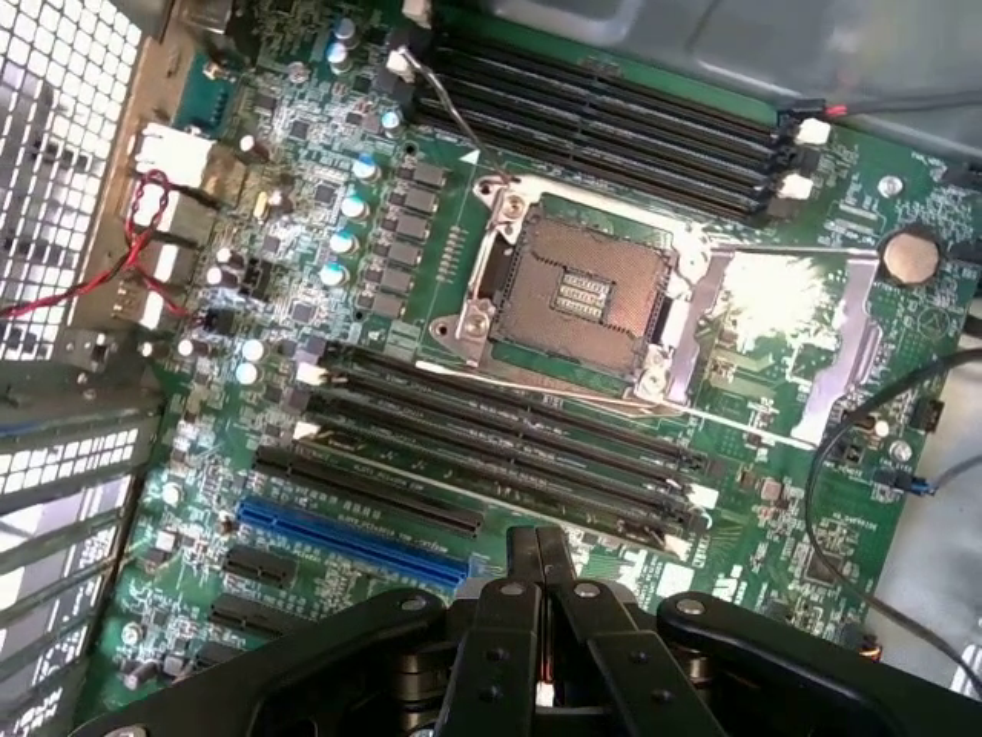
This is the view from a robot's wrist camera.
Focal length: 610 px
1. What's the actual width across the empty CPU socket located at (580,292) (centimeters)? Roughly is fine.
6 cm
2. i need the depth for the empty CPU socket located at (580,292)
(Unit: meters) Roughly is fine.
0.23 m
